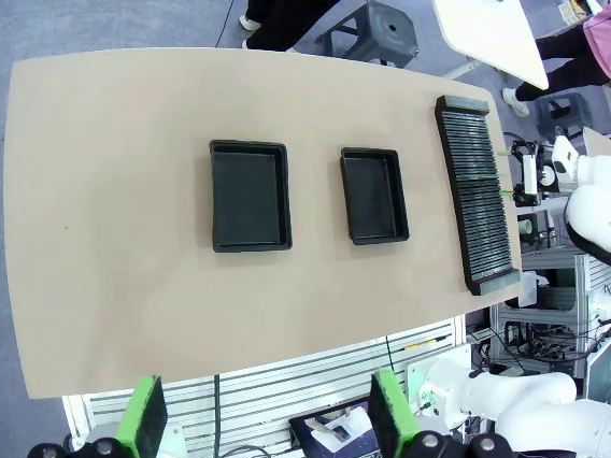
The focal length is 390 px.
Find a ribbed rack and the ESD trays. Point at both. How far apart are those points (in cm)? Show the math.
Ribbed rack: at (477, 194), depth ~ 84.3 cm
ESD trays: at (252, 196), depth ~ 67.4 cm
Difference across the image ~ 54.3 cm
Depth difference = 84.3 - 67.4 = 16.9 cm
Total distance = sqrt(difference across the image**2 + depth difference**2) = sqrt(54.3**2 + 16.9**2) = 56.9 cm
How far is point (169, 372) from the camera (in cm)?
62.0
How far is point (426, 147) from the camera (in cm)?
81.6
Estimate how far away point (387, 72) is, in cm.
78.7
